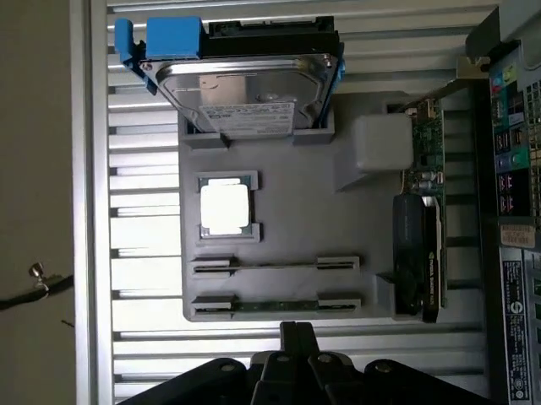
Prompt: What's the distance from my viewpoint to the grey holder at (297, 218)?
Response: 12.0 inches.

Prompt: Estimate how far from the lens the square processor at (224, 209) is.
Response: 11.6 inches.

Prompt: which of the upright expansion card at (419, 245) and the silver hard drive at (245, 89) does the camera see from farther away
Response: The upright expansion card.

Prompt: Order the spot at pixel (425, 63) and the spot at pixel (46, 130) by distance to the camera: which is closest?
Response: The spot at pixel (425, 63).

